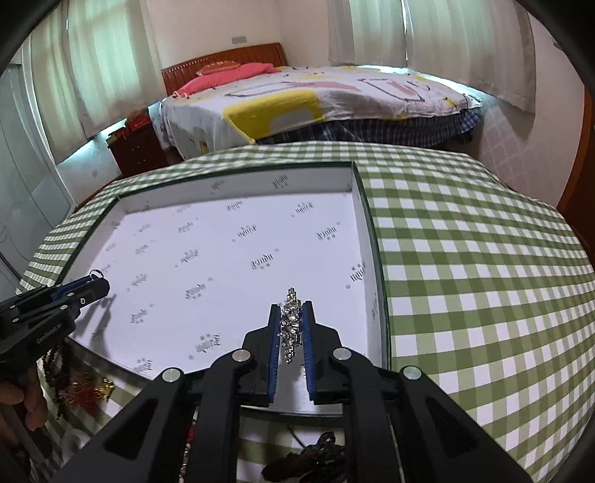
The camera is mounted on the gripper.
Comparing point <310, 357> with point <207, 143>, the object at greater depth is point <207, 143>.
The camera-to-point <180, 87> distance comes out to 160 cm.
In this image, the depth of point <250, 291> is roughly 17 cm.
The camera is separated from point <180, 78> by 155 cm.
